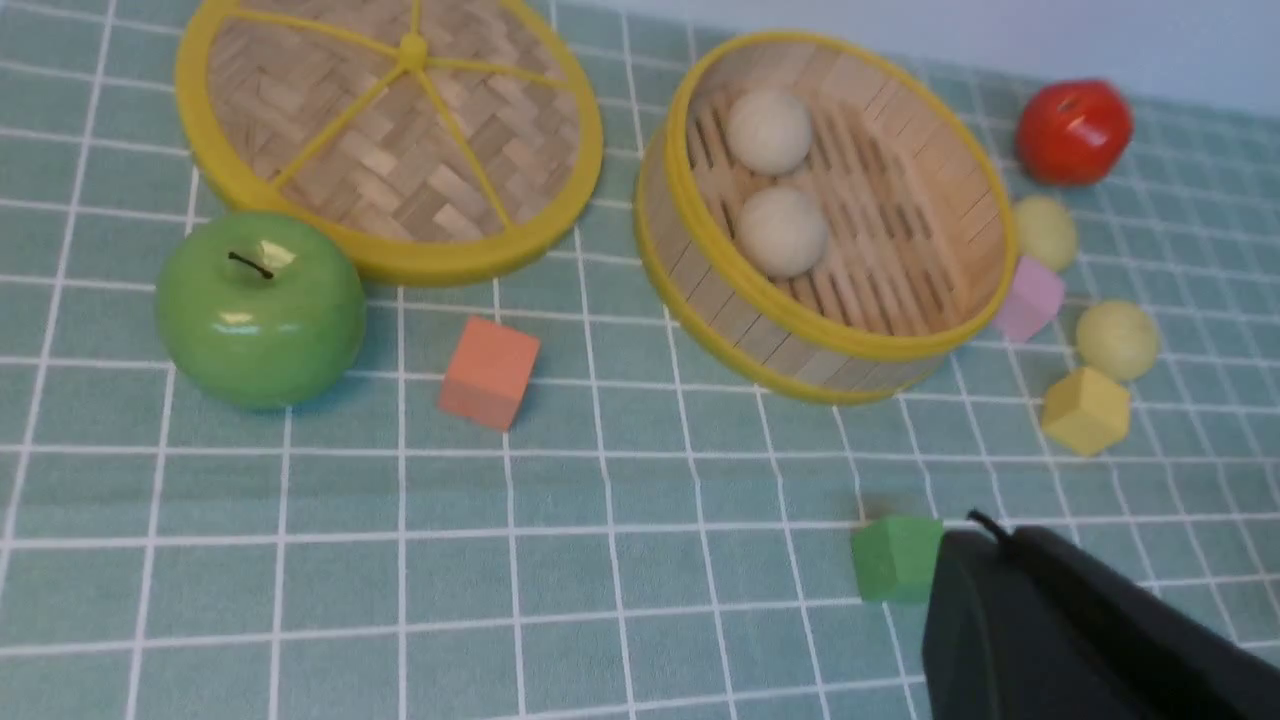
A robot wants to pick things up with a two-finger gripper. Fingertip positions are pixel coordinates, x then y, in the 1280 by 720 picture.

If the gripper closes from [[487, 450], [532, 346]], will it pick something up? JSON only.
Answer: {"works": true}

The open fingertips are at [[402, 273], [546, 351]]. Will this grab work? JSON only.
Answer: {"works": false, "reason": "slips"}

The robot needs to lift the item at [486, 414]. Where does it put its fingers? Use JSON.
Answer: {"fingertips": [[424, 364], [538, 404]]}

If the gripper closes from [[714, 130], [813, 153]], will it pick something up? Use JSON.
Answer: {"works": true}

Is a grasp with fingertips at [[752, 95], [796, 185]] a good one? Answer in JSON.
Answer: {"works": true}

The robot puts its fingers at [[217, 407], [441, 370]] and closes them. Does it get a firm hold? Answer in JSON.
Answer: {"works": false, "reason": "slips"}

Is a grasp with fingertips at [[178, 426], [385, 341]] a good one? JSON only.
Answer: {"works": false, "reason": "slips"}

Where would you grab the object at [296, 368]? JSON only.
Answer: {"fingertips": [[136, 302], [378, 318]]}

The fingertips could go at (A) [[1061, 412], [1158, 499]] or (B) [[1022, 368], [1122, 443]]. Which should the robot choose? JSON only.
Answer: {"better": "B", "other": "finger_hits_object"}

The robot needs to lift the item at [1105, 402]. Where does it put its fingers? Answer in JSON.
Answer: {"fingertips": [[1033, 365], [1112, 477]]}

